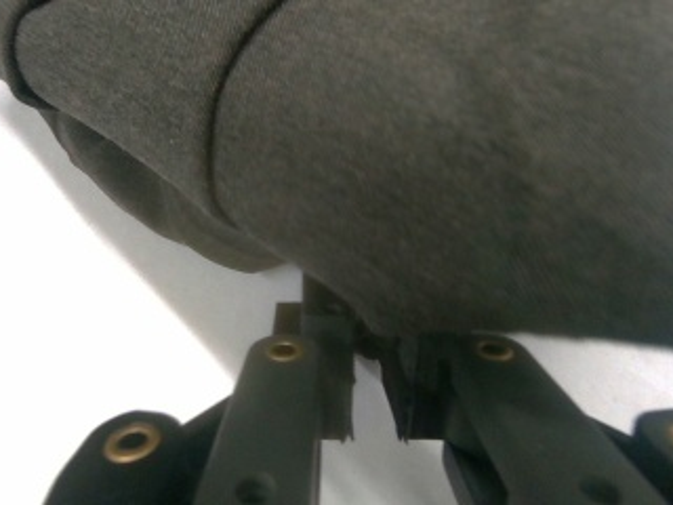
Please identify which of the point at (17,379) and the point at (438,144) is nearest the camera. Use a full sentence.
Of the two, the point at (17,379) and the point at (438,144), the one nearest the camera is the point at (438,144).

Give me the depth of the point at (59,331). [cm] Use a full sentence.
The picture puts the point at (59,331) at a depth of 12.1 centimetres.

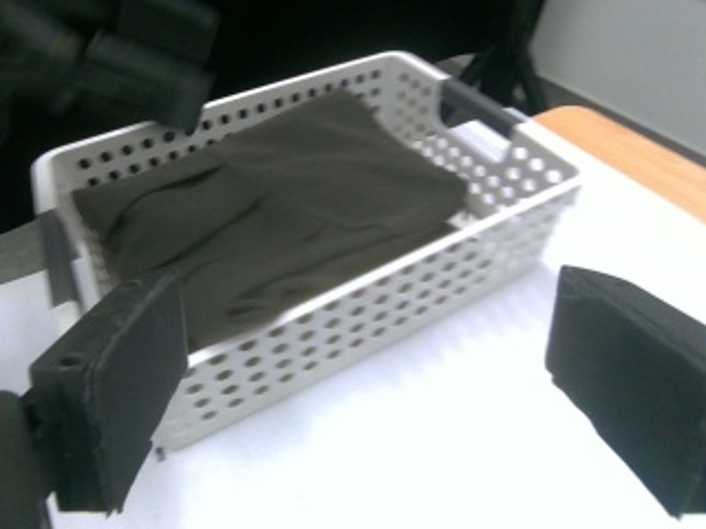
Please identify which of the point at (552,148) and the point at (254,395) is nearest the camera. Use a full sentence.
Of the two, the point at (552,148) and the point at (254,395), the one nearest the camera is the point at (254,395).

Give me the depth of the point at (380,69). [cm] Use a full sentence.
The picture puts the point at (380,69) at a depth of 40.5 centimetres.

